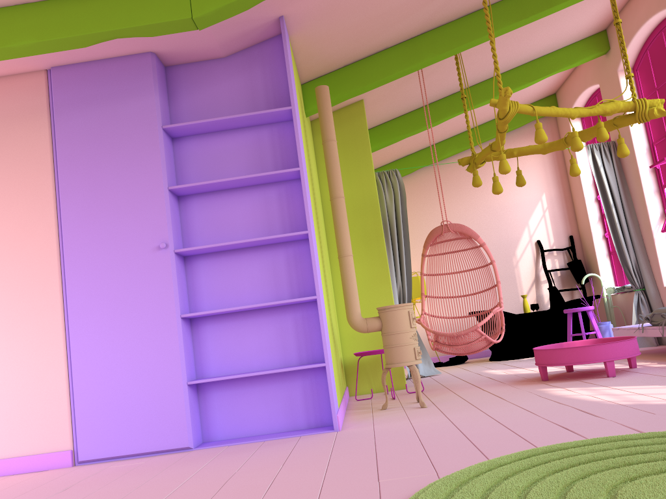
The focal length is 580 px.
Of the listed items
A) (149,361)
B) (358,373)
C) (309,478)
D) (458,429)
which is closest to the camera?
(309,478)

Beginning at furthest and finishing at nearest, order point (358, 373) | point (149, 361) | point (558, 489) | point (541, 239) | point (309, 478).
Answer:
1. point (541, 239)
2. point (358, 373)
3. point (149, 361)
4. point (309, 478)
5. point (558, 489)

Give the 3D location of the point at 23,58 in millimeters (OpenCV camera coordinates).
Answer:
(-2249, -1441, 4195)

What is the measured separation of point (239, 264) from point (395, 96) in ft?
11.4

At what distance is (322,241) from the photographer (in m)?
5.46

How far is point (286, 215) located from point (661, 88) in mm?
5242

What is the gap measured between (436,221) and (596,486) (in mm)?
7916

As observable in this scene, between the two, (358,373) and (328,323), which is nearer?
(328,323)

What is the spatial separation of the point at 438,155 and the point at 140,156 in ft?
20.5

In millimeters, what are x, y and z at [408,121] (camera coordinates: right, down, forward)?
(991, -1759, 7544)

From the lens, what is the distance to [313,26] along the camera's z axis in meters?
4.66

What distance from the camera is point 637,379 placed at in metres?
4.47

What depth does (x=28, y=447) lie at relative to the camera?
4.01m

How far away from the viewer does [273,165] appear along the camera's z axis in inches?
175

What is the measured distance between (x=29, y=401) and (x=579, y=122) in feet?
28.0

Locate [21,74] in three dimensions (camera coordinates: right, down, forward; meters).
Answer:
(-2.38, -1.39, 4.40)

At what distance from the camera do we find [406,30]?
5376 mm

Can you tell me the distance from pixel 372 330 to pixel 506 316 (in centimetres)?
388

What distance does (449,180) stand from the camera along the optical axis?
31.7 feet

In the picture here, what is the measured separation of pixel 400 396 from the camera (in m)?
5.46

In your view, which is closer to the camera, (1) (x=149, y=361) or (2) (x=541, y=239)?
(1) (x=149, y=361)

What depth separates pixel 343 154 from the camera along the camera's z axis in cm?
644

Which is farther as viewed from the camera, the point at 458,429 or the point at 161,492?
the point at 458,429
